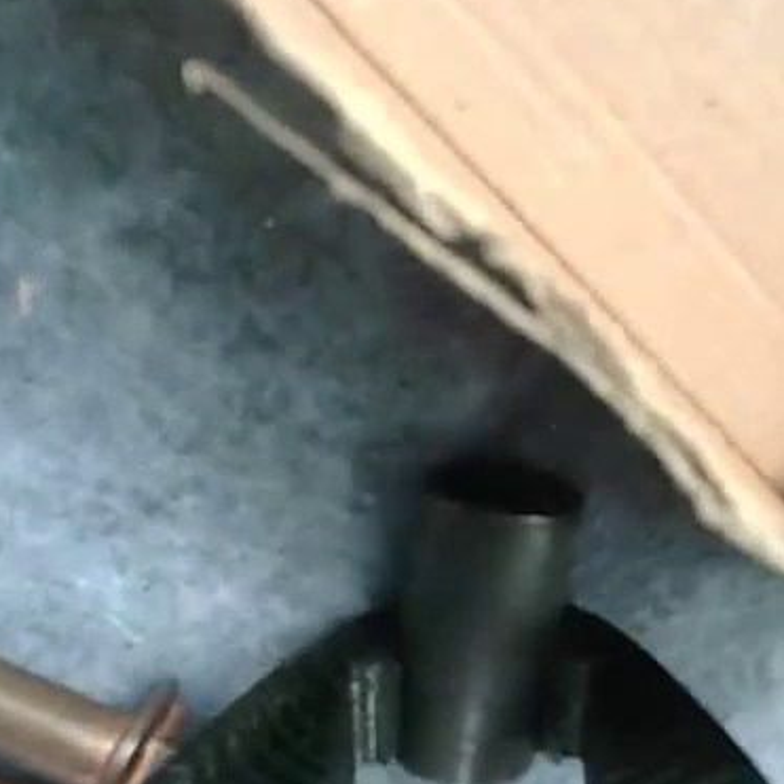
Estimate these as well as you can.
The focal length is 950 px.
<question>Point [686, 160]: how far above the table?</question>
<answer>Its height is 0.0 inches.</answer>
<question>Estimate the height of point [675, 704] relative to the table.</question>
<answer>Its height is 0.7 inches.</answer>
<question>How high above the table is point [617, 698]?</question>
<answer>Its height is 0.7 inches.</answer>
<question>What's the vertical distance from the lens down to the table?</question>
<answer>The camera is at 4.1 inches.</answer>
